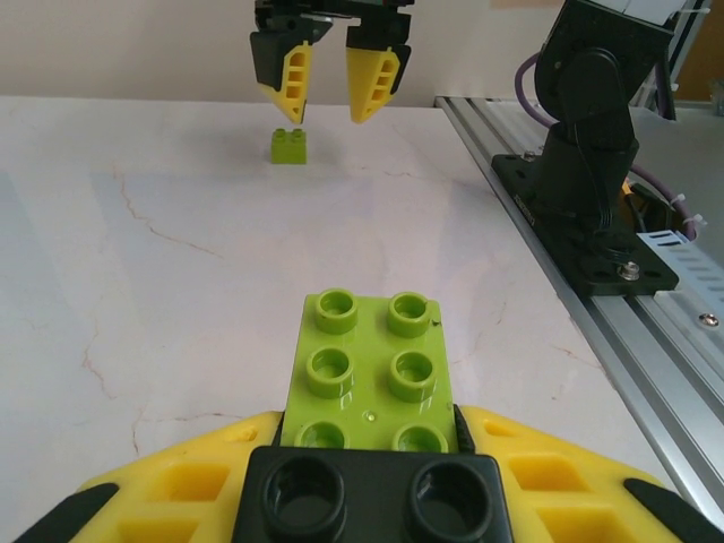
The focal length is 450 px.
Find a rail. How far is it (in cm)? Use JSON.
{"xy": [629, 328], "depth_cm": 26.1}
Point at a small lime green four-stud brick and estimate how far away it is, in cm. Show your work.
Position in the image: (289, 146)
Edge pixels: (270, 146), (306, 146)
Size in the image = 306 - 270 = 36 px
Real size ≈ 3.1 cm
Distance from the camera = focal length * real size / size in the image = 450 * 3.1 / 36 = 38.8 cm
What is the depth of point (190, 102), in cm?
53.0
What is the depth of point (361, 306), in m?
0.103
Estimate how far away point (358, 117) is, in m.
0.363
